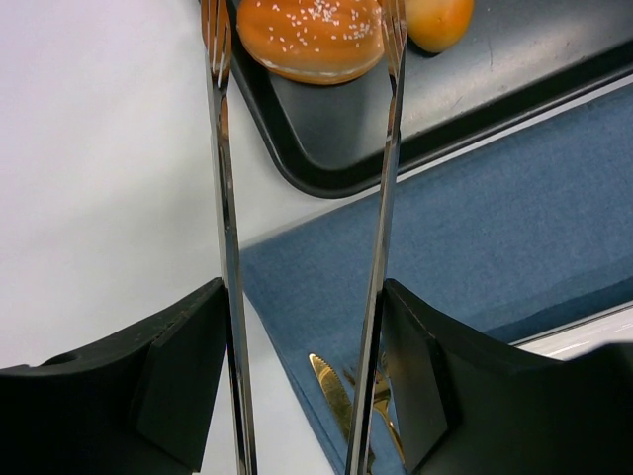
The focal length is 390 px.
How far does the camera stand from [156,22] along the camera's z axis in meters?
0.239

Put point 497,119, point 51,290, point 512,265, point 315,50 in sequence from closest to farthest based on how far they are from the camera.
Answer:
point 315,50 → point 497,119 → point 512,265 → point 51,290

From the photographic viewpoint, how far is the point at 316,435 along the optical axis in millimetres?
298

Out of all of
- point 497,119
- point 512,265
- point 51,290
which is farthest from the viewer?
point 51,290

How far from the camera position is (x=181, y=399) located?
0.099 meters

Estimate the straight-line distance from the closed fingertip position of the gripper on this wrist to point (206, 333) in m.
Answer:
0.042

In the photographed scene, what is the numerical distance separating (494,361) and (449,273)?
204 millimetres

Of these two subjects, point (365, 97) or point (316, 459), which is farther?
point (316, 459)

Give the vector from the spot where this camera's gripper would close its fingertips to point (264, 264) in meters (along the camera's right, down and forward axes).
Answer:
(-0.032, 0.000, 0.118)

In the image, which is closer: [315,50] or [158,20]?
[315,50]

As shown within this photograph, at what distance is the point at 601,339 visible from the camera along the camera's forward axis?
239 millimetres

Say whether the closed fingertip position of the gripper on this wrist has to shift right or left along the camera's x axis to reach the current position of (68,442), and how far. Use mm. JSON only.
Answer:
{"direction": "left", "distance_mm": 32}

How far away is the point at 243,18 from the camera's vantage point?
0.674ft

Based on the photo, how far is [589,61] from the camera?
0.227 meters

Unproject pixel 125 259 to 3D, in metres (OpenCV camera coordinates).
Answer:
(-0.141, 0.016, 0.278)

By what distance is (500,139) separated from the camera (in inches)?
9.34

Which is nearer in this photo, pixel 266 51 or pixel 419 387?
pixel 419 387

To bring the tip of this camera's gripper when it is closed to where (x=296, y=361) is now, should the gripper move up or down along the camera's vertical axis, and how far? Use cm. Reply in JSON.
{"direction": "down", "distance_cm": 7.3}

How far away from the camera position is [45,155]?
0.263 meters

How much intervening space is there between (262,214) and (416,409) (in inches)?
7.44

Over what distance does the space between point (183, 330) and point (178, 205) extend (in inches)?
7.14

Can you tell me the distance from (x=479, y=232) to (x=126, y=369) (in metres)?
0.232

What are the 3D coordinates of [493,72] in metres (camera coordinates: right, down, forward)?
(0.105, -0.100, 0.233)

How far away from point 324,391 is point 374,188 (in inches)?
6.08

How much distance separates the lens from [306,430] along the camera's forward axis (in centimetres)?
30.1

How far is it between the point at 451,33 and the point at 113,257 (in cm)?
26.3

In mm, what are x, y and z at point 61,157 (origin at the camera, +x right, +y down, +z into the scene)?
(-177, -55, 263)
